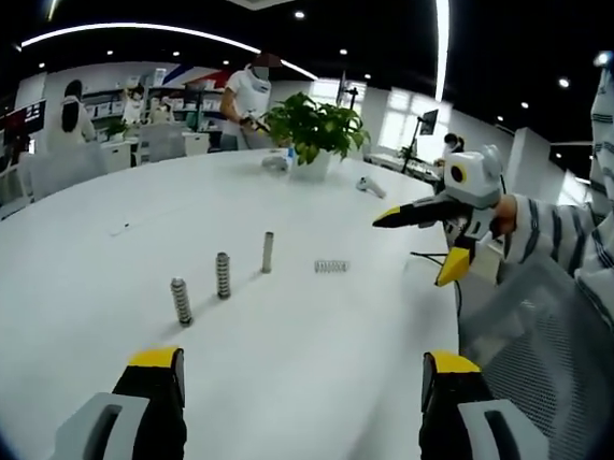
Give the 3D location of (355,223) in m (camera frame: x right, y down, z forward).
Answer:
(0.116, -0.018, 0.536)

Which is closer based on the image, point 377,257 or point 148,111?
point 377,257

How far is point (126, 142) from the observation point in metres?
2.02

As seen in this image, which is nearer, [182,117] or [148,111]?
[148,111]

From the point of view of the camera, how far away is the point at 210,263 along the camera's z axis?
0.30 metres

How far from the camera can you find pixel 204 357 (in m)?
0.17

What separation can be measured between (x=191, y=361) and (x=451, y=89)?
5971mm

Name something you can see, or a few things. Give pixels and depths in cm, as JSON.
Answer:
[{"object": "loose spring", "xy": [332, 266], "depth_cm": 34.7}]

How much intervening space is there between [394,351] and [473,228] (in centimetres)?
16.9

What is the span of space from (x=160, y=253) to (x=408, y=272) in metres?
0.42

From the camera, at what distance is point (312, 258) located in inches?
14.29

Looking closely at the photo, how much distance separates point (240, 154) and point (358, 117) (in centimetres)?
77.2

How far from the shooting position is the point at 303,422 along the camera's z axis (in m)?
0.13

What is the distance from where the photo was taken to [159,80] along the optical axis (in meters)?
3.88

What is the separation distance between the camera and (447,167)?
0.26m

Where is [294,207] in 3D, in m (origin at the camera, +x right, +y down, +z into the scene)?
(-0.032, -0.055, 0.558)

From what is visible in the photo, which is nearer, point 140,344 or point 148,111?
point 140,344

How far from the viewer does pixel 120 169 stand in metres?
1.99
